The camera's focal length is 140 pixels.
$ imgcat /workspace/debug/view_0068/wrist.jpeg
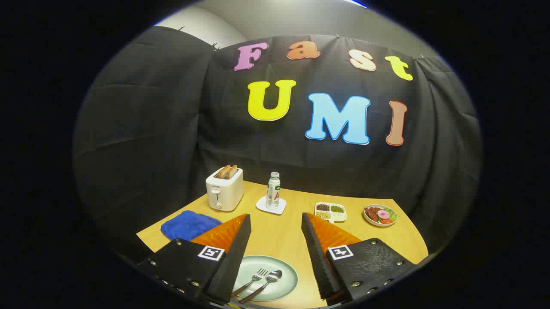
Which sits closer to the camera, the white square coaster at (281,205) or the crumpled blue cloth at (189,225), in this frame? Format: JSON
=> {"estimate": "crumpled blue cloth"}
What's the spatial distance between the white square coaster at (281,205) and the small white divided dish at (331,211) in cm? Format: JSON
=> {"estimate_cm": 28.9}
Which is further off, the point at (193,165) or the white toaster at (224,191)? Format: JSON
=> {"estimate": "point at (193,165)"}
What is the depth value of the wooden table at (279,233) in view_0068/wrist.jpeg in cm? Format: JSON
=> {"estimate_cm": 53.6}
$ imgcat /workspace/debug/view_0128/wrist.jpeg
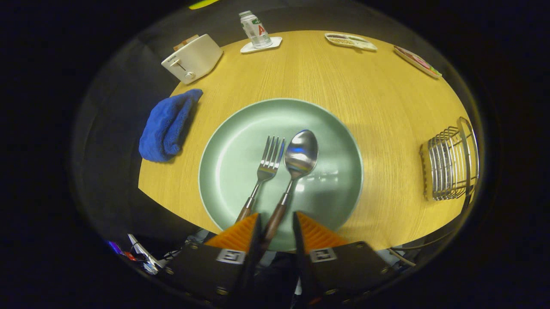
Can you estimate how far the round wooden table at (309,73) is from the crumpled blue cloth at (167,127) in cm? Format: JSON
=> {"estimate_cm": 33.9}
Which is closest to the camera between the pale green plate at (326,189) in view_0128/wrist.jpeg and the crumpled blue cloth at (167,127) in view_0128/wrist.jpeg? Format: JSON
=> {"estimate": "pale green plate"}
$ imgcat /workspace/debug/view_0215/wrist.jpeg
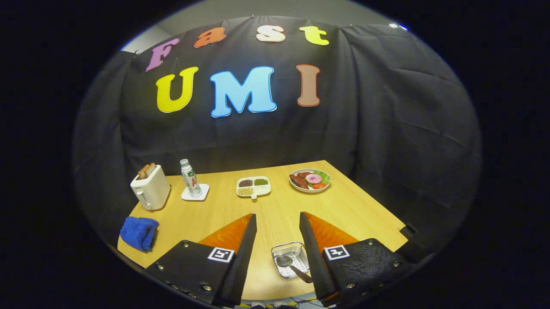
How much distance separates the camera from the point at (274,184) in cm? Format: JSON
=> {"estimate_cm": 80.0}
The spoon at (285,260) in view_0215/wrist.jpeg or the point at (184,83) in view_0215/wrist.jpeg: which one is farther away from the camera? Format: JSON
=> {"estimate": "point at (184,83) in view_0215/wrist.jpeg"}
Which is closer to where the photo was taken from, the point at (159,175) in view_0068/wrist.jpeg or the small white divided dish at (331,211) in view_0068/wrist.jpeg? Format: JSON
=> {"estimate": "small white divided dish at (331,211) in view_0068/wrist.jpeg"}
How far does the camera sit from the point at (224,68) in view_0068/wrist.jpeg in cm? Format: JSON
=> {"estimate_cm": 98.1}
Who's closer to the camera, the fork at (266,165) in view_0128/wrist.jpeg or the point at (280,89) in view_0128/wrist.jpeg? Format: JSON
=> {"estimate": "fork at (266,165) in view_0128/wrist.jpeg"}
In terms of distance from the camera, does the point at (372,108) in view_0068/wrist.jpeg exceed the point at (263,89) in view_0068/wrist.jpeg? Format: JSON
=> {"estimate": false}
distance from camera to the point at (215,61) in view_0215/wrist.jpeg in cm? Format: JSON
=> {"estimate_cm": 66.8}
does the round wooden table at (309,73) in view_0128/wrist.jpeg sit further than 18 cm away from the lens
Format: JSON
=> {"estimate": true}
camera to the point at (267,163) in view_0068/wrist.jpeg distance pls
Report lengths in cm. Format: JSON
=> {"estimate_cm": 105.8}
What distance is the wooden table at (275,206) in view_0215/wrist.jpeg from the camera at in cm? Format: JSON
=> {"estimate_cm": 60.4}
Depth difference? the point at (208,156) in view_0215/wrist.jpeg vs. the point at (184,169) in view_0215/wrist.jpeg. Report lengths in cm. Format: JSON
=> {"estimate_cm": 33.0}
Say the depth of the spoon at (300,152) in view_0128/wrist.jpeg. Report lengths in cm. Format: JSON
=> {"estimate_cm": 17.0}
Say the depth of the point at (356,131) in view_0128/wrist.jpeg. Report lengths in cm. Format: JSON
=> {"estimate_cm": 18.4}
